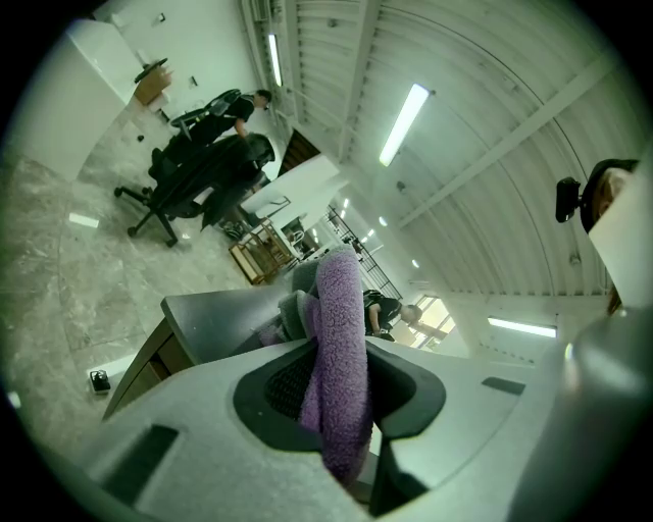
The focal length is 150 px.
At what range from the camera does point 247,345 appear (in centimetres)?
18.8

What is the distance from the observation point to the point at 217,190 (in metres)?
0.941

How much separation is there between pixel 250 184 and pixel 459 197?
2444 millimetres

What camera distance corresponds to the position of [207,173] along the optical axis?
2.399ft

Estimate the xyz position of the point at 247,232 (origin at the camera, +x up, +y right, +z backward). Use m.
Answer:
(0.525, -1.565, -2.612)

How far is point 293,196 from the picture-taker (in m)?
3.418

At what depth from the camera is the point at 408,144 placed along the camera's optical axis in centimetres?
176.5

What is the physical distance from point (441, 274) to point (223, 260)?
3999 millimetres

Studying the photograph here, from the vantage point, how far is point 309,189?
10.015 ft

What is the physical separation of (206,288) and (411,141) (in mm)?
3007

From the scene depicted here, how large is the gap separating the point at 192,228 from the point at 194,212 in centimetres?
77.8

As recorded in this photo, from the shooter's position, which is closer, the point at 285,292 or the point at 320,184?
the point at 285,292

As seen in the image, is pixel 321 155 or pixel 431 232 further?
pixel 321 155

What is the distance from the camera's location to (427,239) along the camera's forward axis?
108.28 inches

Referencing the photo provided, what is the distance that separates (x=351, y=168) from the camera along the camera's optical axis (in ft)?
10.188

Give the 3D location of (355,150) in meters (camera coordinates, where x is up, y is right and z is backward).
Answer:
(2.289, 0.473, -2.762)

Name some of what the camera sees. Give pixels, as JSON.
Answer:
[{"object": "fuzzy purple fabric cloth", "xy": [339, 307]}]

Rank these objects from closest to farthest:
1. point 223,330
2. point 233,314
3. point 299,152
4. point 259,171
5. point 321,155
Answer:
1. point 223,330
2. point 233,314
3. point 259,171
4. point 321,155
5. point 299,152
